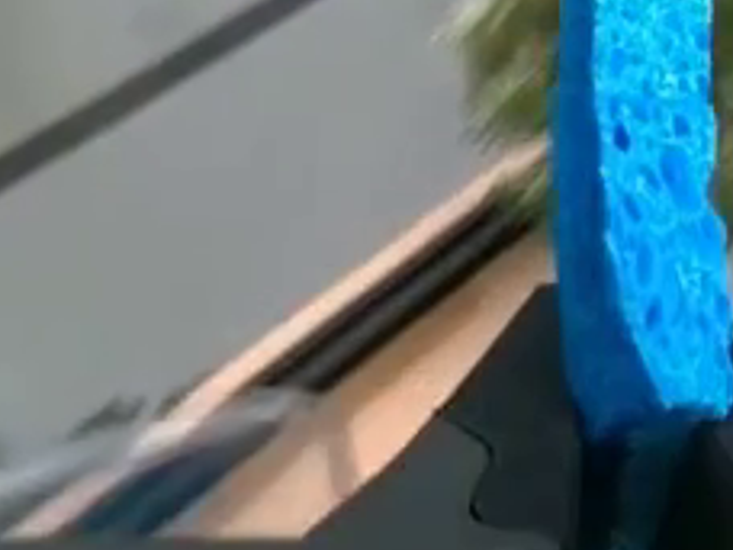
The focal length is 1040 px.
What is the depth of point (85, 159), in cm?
163.2
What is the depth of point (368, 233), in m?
1.533
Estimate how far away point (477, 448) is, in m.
0.070
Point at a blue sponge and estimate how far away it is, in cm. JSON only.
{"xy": [647, 310], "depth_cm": 8.0}
